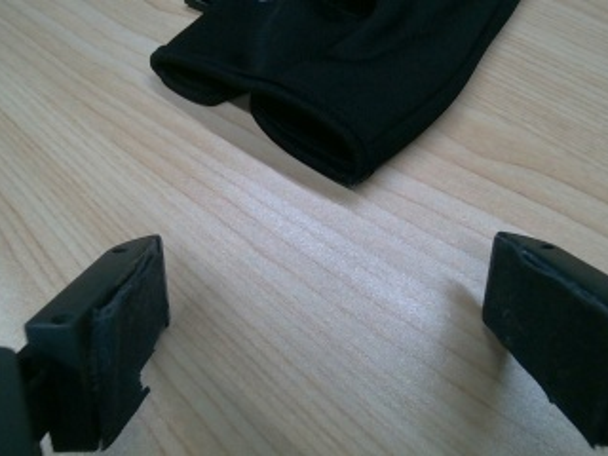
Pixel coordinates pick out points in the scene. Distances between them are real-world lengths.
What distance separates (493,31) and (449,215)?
7.8 centimetres

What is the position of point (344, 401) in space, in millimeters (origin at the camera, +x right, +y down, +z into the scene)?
(9, 39, 93)

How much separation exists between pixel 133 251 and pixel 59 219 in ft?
0.16

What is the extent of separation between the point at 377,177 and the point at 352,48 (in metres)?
0.04

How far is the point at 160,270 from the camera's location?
84mm

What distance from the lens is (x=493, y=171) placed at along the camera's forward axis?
4.93 inches

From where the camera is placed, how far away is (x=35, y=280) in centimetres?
10.4

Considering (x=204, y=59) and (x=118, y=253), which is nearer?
(x=118, y=253)

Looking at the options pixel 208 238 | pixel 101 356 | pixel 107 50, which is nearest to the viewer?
pixel 101 356

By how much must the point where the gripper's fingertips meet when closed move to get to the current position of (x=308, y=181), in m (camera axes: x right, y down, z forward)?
(-0.004, -0.020, 0.009)

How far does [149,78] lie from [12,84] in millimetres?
47

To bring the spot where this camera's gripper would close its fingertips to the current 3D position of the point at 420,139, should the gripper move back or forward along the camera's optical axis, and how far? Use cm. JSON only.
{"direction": "forward", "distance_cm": 1.8}

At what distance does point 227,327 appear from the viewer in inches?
3.93

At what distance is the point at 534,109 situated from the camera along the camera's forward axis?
13.9 cm

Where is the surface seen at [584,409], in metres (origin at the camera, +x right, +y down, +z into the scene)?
(0.043, 0.028, 0.065)

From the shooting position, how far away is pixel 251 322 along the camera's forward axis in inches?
3.97

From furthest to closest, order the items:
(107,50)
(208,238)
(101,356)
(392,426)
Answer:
(107,50) > (208,238) > (392,426) > (101,356)

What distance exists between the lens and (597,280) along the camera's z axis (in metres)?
0.07

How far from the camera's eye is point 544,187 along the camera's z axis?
0.12 meters

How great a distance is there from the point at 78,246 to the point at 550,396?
11.2cm

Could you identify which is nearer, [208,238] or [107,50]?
[208,238]

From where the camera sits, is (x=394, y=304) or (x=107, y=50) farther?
(x=107, y=50)

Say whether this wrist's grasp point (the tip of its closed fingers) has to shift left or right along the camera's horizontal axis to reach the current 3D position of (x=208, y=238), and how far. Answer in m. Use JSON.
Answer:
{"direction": "left", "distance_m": 0.031}

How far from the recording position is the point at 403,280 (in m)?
0.11

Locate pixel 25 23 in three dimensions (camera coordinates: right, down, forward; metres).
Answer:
(-0.107, -0.079, 0.154)

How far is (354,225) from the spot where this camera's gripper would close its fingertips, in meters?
0.01
